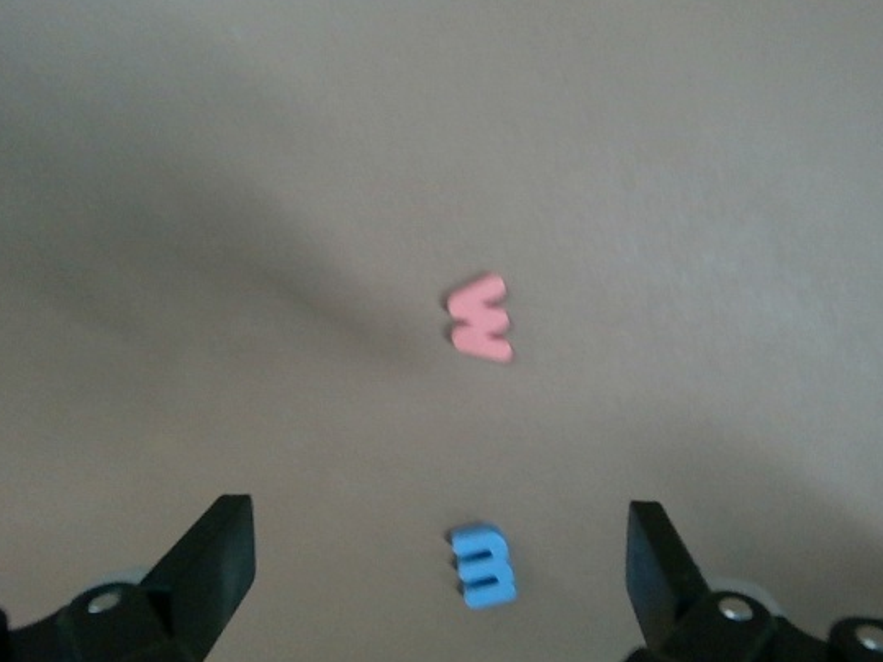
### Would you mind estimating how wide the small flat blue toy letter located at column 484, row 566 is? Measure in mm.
25 mm

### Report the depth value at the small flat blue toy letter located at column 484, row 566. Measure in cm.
28.5 cm

